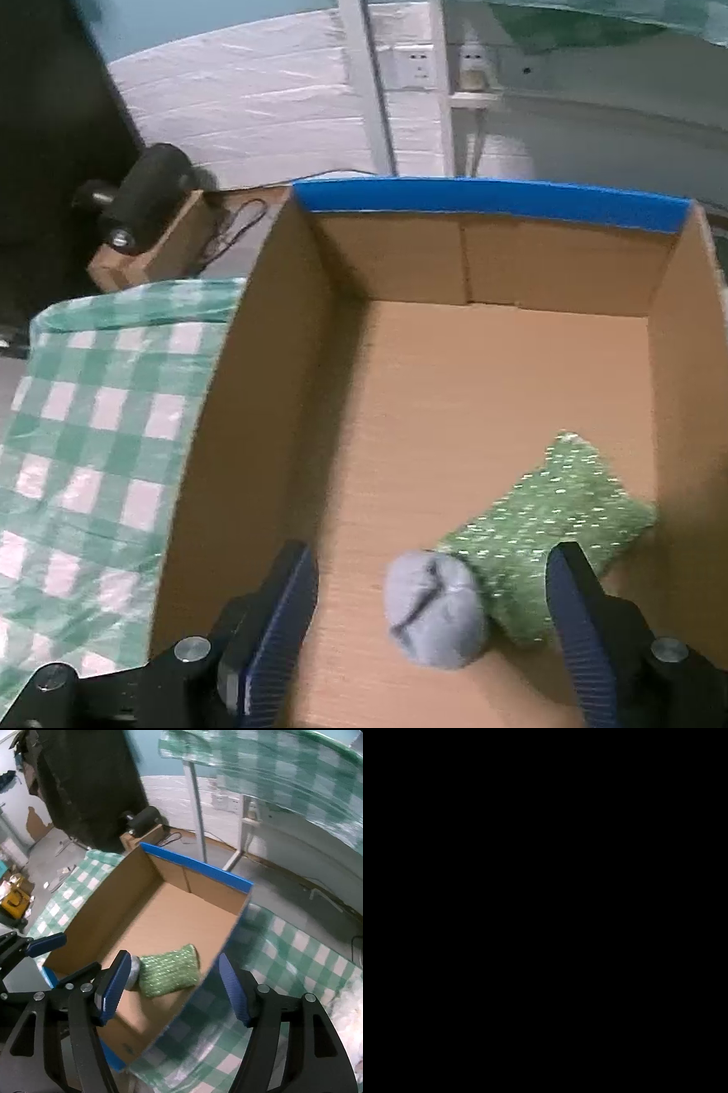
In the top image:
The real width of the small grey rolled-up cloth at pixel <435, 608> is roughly 47 mm.
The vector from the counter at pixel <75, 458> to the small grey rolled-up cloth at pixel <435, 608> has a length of 309 mm.
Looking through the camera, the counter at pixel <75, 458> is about 332 mm away.
